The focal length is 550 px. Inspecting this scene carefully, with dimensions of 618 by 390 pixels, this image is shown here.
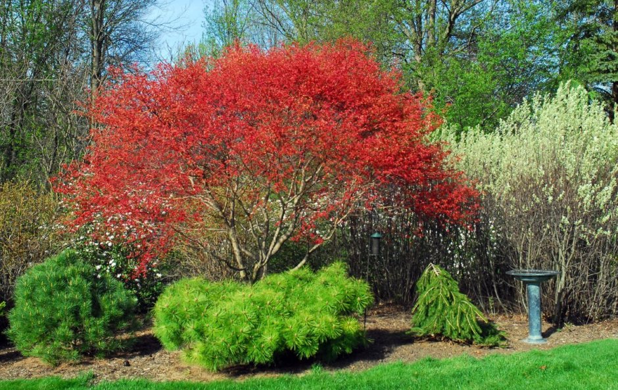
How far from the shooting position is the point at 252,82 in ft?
21.4

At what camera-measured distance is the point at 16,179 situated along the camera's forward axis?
13.0 metres

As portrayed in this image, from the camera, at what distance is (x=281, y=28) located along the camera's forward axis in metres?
23.9

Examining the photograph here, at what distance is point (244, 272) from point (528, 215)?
3990 millimetres

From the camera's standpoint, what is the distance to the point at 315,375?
5.11 meters

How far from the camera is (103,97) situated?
7133 millimetres

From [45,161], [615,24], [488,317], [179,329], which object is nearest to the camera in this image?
[179,329]

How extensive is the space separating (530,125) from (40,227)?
7.01 meters

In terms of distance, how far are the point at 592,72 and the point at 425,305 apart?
1440cm

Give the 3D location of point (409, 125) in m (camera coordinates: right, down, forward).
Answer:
(1.24, -0.85, 6.77)

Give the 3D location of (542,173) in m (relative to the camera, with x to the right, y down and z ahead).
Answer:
(3.14, -0.29, 7.38)

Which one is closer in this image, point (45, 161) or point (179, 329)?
point (179, 329)

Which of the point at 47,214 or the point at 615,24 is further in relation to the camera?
the point at 615,24

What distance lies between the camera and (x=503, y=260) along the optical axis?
323 inches

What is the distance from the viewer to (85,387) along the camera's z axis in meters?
4.75

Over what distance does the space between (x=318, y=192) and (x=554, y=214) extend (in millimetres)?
3203

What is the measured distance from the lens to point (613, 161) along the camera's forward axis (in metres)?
7.47

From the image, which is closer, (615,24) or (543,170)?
(543,170)

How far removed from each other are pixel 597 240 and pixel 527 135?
5.62ft

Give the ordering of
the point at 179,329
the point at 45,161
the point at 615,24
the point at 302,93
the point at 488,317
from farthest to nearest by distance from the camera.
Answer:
the point at 615,24 > the point at 45,161 > the point at 488,317 > the point at 302,93 > the point at 179,329

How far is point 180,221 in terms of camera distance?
723cm

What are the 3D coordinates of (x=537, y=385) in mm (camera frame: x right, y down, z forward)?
(1916, 1593, 4609)

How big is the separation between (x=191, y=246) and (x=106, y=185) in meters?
1.58
